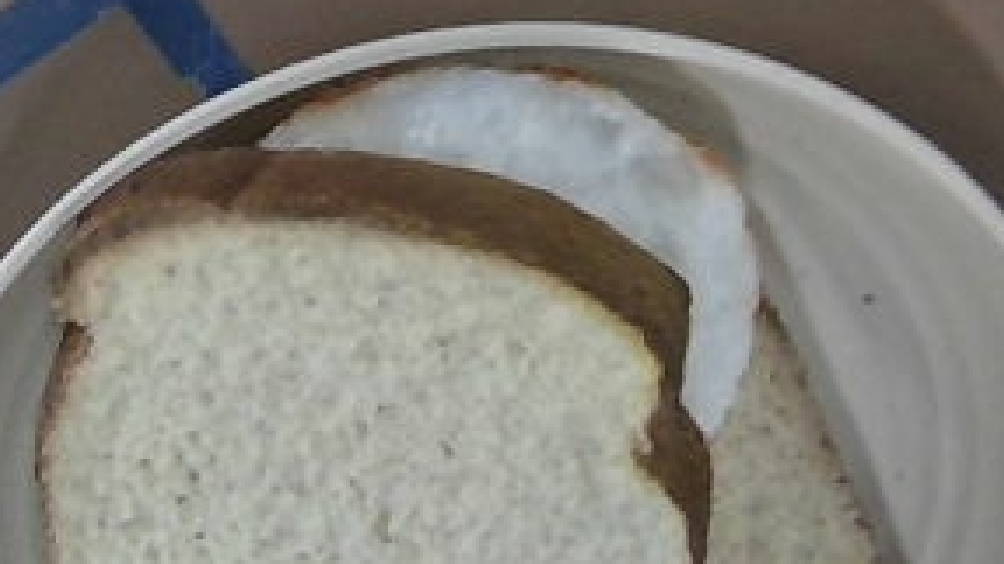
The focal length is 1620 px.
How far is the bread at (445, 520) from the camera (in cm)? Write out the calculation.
Real size ~ 9.8 cm
Edges: (44, 499), (701, 534)
Size in pixels = sqrt((701 - 44)**2 + (534 - 499)**2) = 658 px
Depth = focal length * real size / size in pixels = 1620 * 9.8 / 658 = 24.1 cm
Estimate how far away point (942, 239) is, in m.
0.254
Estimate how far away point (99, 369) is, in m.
0.234
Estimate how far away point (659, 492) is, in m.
0.227
